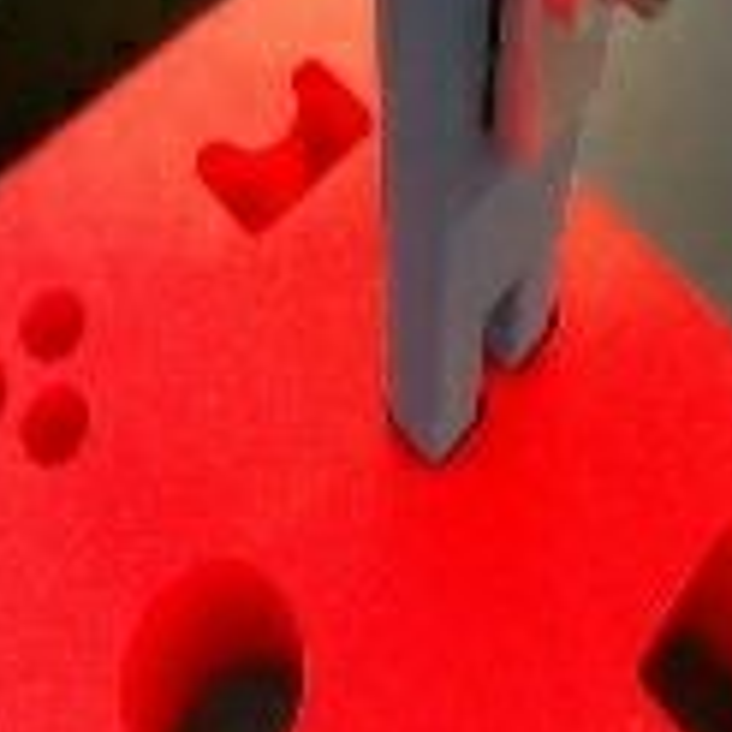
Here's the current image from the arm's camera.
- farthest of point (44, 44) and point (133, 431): Point (44, 44)
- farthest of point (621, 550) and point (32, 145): Point (32, 145)
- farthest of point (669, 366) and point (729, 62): Point (729, 62)
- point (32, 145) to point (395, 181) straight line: 181 mm
